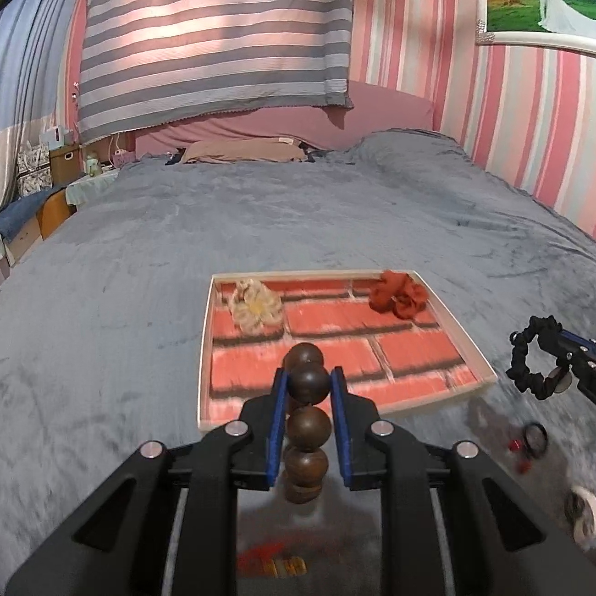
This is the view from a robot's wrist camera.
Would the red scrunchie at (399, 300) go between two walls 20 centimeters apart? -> yes
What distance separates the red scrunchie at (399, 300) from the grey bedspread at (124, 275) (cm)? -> 46.5 centimeters
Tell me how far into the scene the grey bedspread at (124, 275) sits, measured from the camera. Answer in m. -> 0.427 meters
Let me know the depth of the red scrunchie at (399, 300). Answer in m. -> 0.399 meters
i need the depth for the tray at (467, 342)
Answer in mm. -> 334 millimeters
